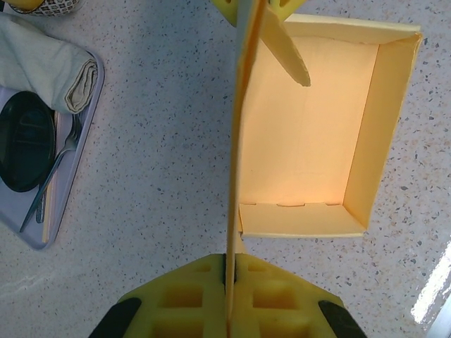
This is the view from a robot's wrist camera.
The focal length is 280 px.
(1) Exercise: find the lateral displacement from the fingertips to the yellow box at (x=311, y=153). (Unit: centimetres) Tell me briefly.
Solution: Probably 6.8 centimeters to the right.
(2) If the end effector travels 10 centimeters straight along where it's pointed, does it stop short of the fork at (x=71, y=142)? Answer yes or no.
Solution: yes
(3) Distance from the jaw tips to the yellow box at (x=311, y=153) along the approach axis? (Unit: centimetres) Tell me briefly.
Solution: Estimated 14.5 centimeters.
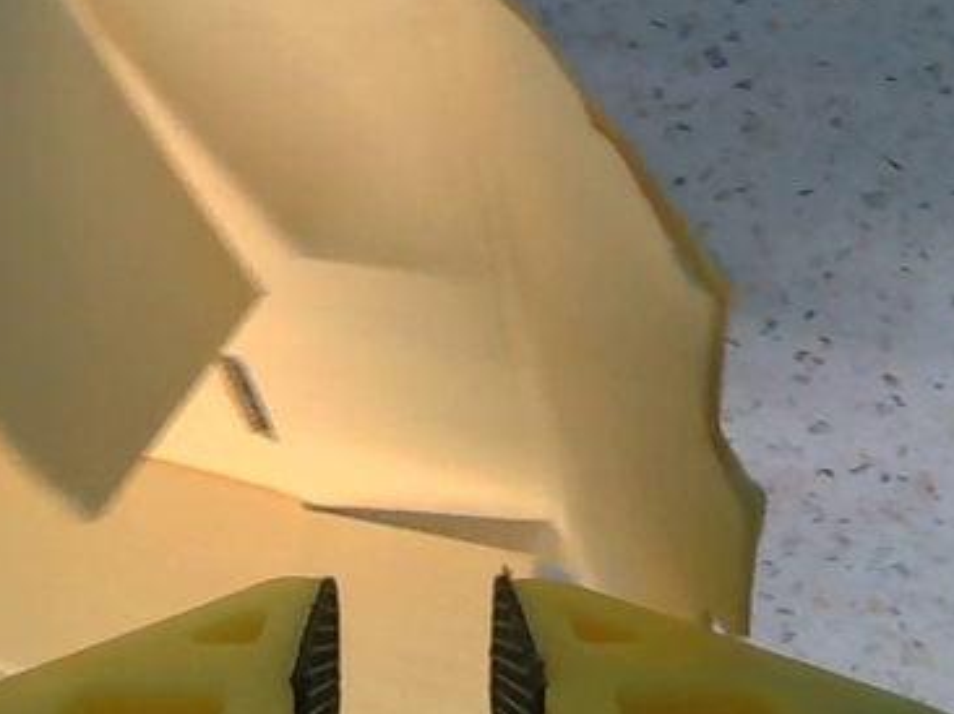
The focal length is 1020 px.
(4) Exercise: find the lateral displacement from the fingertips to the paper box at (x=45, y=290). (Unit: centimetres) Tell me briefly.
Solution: Probably 3.3 centimeters to the left.
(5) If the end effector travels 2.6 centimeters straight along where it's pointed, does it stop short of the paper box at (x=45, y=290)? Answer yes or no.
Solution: no
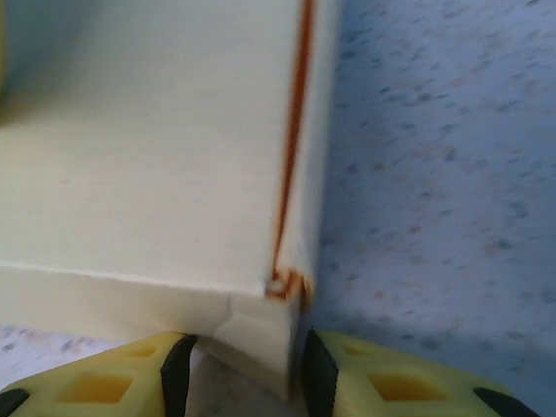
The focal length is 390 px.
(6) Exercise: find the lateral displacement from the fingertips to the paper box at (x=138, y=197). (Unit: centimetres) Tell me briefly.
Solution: Probably 2.2 centimeters to the left.
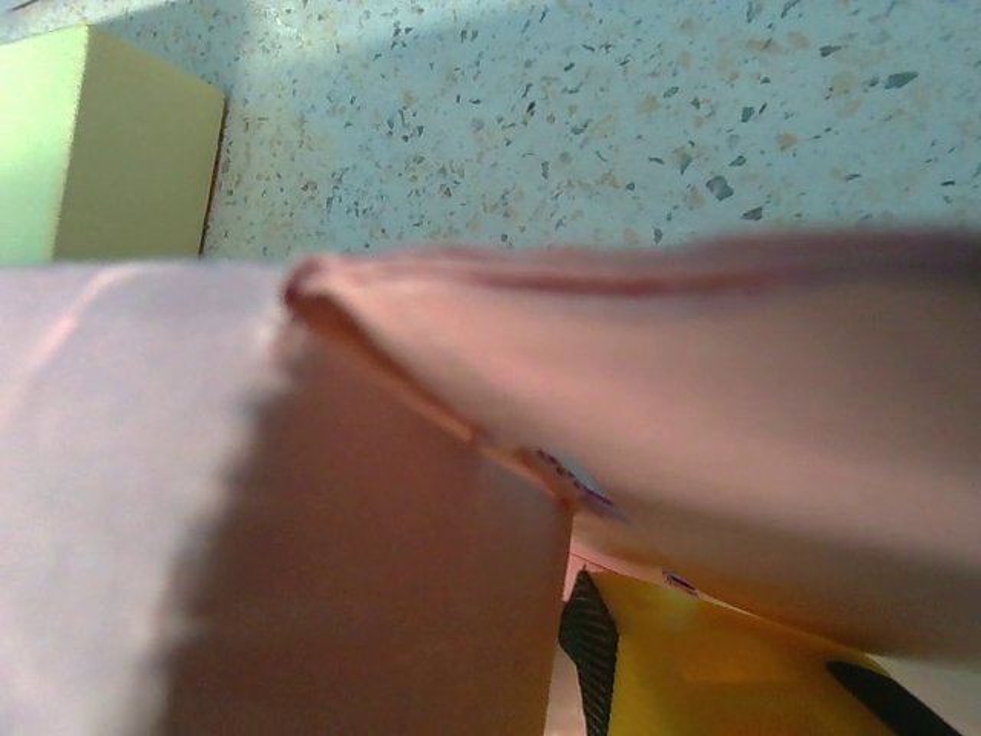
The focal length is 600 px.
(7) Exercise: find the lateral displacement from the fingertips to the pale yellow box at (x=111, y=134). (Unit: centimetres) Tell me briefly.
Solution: Probably 10.6 centimeters to the left.
